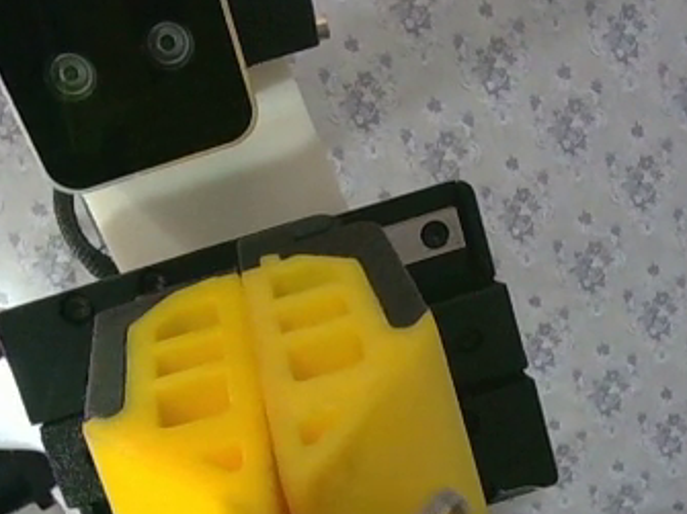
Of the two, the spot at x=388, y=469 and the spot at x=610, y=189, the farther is the spot at x=610, y=189.
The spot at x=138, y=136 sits 15.1 centimetres from the camera.
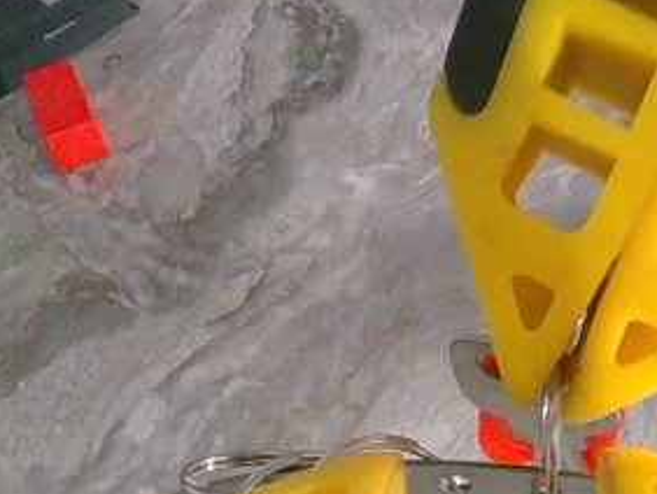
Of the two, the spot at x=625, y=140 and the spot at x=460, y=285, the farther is the spot at x=460, y=285.
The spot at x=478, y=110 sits 9.5 centimetres from the camera.
